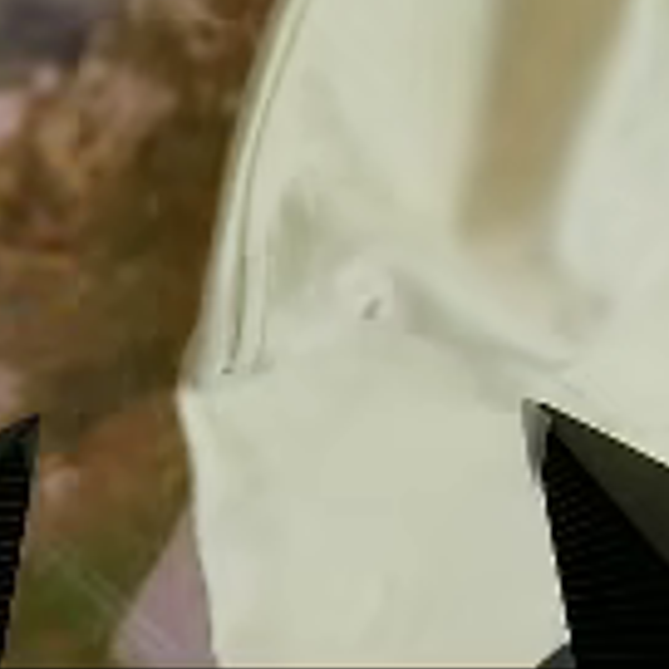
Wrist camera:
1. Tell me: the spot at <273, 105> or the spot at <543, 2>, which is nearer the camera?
The spot at <273, 105>.
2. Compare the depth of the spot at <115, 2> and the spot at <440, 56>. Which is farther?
The spot at <440, 56>.
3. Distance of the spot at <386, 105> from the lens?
25.7 centimetres.
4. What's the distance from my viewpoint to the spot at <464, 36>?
26.6 centimetres.
